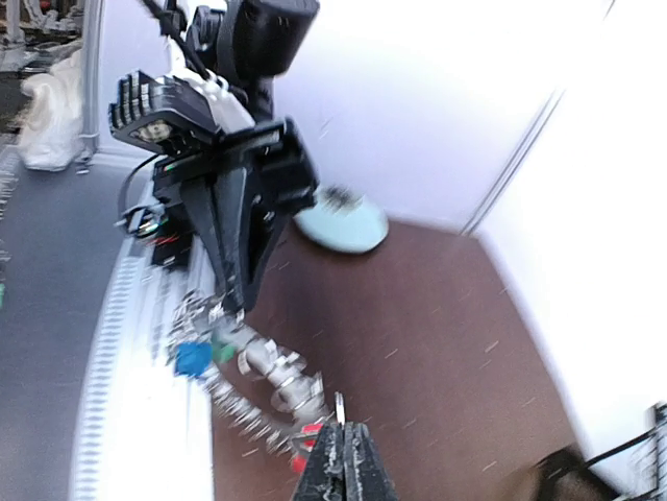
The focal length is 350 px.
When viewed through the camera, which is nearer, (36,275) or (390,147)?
(36,275)

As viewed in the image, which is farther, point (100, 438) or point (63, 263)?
point (63, 263)

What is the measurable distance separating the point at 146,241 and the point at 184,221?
0.075 m

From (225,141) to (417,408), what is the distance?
45.6cm

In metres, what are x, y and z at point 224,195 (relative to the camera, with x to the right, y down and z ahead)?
(-0.061, -0.028, 0.183)

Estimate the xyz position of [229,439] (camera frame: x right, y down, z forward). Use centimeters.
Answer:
(-13.1, 23.1, 37.0)

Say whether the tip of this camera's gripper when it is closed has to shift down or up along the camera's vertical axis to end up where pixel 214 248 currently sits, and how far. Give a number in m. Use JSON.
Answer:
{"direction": "up", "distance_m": 0.054}

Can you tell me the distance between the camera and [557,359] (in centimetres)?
65.0

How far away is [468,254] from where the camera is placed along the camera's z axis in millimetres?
805

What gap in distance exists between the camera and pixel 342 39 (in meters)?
0.597

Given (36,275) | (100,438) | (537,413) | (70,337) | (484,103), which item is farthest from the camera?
(484,103)

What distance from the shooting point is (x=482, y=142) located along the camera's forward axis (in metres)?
0.815

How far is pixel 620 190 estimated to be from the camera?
565 mm

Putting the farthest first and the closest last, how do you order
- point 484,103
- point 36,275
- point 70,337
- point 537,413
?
point 484,103 > point 537,413 > point 36,275 > point 70,337

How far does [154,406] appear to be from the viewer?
0.362m

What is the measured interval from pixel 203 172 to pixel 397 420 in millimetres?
426

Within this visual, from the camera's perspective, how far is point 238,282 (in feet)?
0.590

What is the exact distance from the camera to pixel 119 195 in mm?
570

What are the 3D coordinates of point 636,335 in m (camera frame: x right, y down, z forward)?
(0.571, 0.168, 0.497)

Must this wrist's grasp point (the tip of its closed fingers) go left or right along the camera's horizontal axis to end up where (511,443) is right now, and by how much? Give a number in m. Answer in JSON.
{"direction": "right", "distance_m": 0.283}

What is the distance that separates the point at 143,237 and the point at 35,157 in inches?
11.91

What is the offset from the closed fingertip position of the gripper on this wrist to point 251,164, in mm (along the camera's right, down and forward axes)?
(-50, -101, 96)

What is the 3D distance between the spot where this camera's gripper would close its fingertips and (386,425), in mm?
409

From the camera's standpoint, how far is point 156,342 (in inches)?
16.53

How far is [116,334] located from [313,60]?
0.583 meters

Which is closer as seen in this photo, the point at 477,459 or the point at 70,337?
the point at 70,337

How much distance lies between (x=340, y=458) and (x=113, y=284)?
1.654 ft
